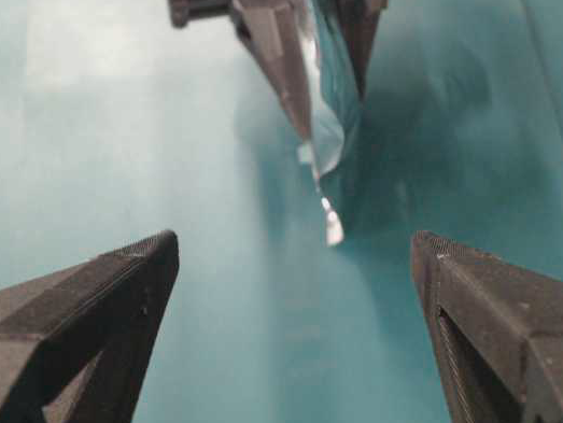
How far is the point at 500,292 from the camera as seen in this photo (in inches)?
4.13

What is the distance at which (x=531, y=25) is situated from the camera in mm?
437

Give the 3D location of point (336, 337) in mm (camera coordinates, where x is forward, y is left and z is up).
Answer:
(372, -29, -67)

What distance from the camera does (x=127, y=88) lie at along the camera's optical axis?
1.478ft

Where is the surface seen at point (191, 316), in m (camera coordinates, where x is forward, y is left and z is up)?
(0.385, 0.050, -0.058)

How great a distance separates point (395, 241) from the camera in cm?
39.0

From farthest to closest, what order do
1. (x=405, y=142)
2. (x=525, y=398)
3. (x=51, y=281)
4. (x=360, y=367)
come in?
1. (x=405, y=142)
2. (x=360, y=367)
3. (x=51, y=281)
4. (x=525, y=398)

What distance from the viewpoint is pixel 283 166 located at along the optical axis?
416 millimetres

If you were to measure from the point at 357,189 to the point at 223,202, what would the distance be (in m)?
0.08

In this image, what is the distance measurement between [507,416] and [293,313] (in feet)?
0.88

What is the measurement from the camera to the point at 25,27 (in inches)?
18.91

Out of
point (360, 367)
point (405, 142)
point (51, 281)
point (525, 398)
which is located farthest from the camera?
point (405, 142)

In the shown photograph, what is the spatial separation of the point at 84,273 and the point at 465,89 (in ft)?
1.14

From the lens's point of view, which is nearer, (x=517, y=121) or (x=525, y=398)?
(x=525, y=398)

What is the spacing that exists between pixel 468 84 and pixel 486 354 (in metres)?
0.35

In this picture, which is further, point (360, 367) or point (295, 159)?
point (295, 159)

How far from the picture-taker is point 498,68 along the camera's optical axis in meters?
0.43

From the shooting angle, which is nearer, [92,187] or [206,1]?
[206,1]

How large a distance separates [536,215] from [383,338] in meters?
0.11

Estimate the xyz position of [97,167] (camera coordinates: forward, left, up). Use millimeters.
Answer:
(429, 112, 27)

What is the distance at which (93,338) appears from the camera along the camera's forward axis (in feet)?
0.36

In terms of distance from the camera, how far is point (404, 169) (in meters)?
0.41

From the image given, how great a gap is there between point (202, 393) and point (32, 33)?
272 millimetres
